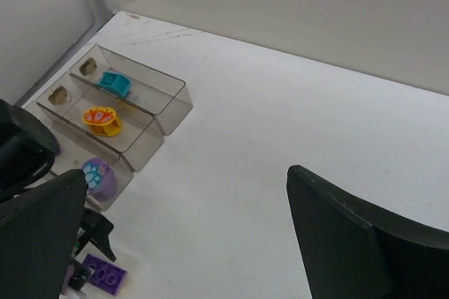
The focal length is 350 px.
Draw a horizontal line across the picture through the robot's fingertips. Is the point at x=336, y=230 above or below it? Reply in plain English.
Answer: The point at x=336, y=230 appears below the robot's fingertips in the picture.
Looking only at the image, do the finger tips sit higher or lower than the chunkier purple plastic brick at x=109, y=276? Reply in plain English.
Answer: In the image, the finger tips appear higher than the chunkier purple plastic brick at x=109, y=276.
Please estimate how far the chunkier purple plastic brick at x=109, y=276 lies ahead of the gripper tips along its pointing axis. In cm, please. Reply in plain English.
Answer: Measured along the approach axis, the fingertips are short of the chunkier purple plastic brick at x=109, y=276 by 5.6 cm.
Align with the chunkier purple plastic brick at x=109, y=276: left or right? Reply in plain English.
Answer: With the gripper as reference, the chunkier purple plastic brick at x=109, y=276 sits to the left.
